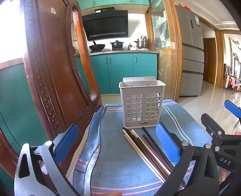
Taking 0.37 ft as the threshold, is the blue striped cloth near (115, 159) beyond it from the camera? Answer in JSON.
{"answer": true}
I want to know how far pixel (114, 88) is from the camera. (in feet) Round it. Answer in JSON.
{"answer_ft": 5}
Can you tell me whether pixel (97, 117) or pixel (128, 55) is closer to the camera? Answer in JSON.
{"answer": "pixel (97, 117)"}
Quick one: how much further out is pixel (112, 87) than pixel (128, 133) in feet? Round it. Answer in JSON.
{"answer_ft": 4}
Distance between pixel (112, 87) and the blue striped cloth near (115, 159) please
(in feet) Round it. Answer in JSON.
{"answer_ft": 5}
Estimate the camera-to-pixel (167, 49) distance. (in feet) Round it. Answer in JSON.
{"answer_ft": 3}
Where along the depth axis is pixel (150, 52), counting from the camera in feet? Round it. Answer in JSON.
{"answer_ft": 4}
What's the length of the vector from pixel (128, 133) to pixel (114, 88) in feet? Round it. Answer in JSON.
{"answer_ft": 4}
